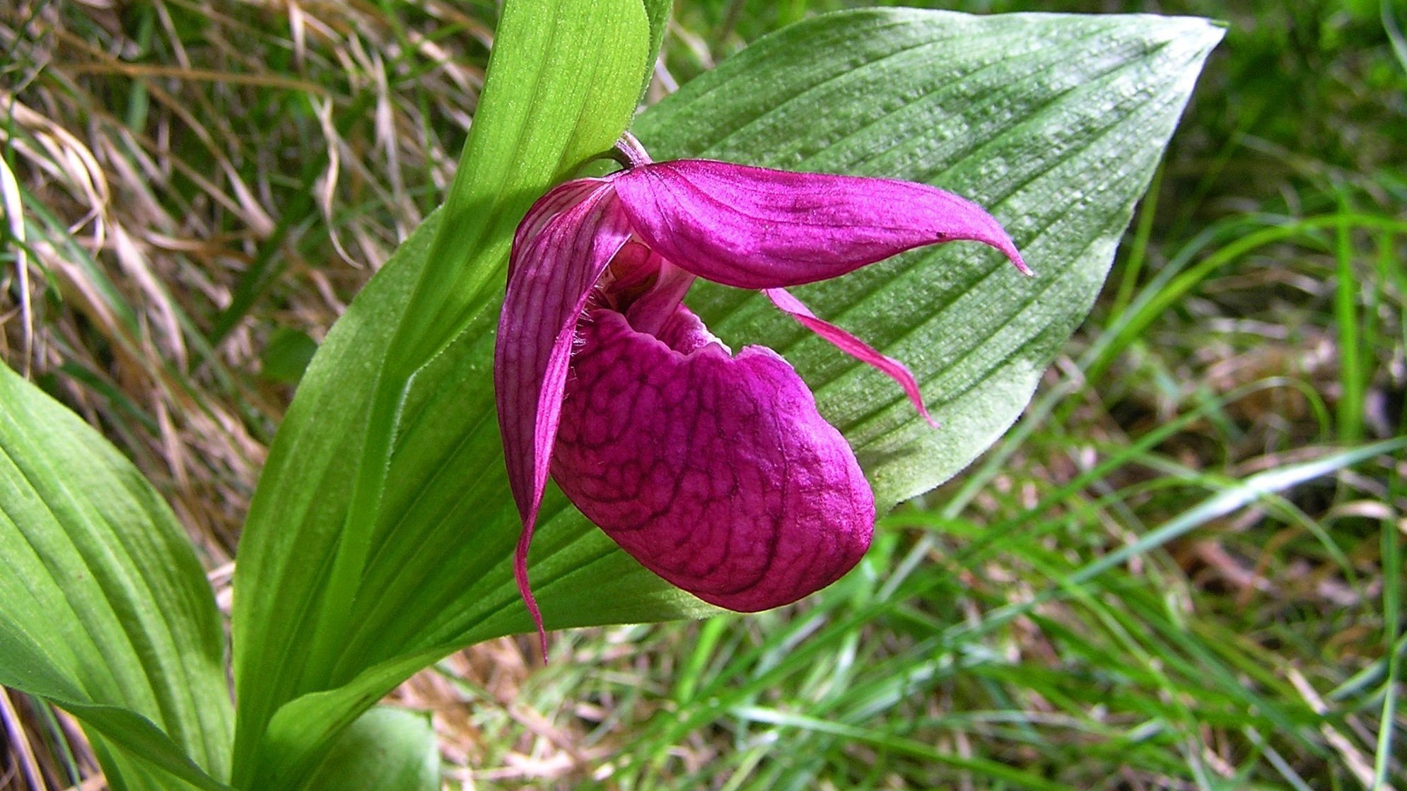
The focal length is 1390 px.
> Let's figure out how wide the green leaf in background @ (918, 308) is.
I'd estimate 6.3cm.
> what is distance of the green leaf in background @ (918, 308) to the camera
Close to 19.1cm.
> Need to know how long the green leaf in background @ (918, 308) is before moving on.
It measures roughly 16.1cm.
> How much length does the narrow pink petal @ (547, 334) have?
I make the narrow pink petal @ (547, 334) about 4.9cm.
> the depth at the narrow pink petal @ (547, 334)?
Maybe 14.9cm.
